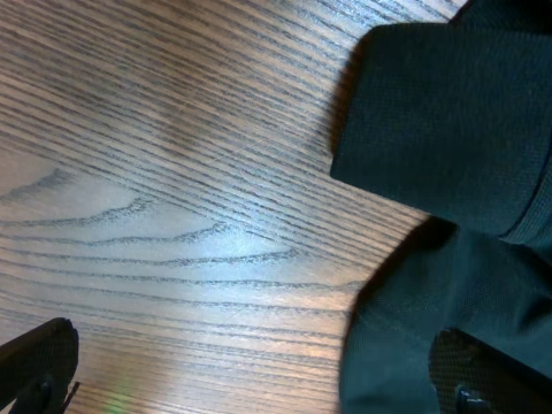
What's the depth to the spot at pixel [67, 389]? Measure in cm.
The camera is 8.9 centimetres from the spot at pixel [67, 389].
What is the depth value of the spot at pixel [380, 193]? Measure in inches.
5.1 inches.
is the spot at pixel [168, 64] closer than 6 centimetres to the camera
no
